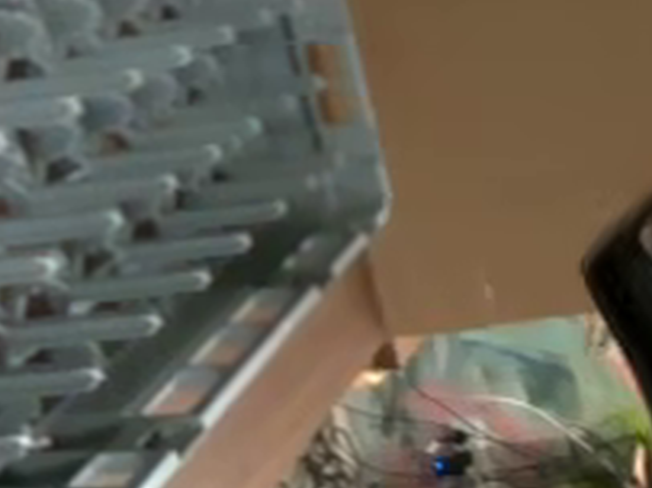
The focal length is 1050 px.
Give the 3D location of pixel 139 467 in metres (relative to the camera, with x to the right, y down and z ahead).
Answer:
(-0.080, 0.100, 0.489)

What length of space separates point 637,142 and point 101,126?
469 millimetres

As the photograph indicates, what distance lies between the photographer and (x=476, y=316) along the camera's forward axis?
1012 mm

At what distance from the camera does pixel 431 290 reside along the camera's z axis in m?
1.02

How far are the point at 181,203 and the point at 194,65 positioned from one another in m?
0.09

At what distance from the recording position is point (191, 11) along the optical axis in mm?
713

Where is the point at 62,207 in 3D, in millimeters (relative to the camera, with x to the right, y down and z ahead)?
(-125, -16, 567)

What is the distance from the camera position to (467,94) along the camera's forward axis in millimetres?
937

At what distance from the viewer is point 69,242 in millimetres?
573

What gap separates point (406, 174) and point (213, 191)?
0.995 feet

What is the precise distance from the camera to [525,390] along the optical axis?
279.1 cm

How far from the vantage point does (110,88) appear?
578 mm

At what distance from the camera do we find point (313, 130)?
80.4 centimetres

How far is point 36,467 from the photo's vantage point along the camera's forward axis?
50.3 cm

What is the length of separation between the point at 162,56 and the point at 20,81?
0.244 ft

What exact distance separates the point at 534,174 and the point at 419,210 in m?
0.12

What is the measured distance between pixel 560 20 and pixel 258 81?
0.28m

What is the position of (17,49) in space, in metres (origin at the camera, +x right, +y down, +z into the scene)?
(-0.146, -0.093, 0.580)
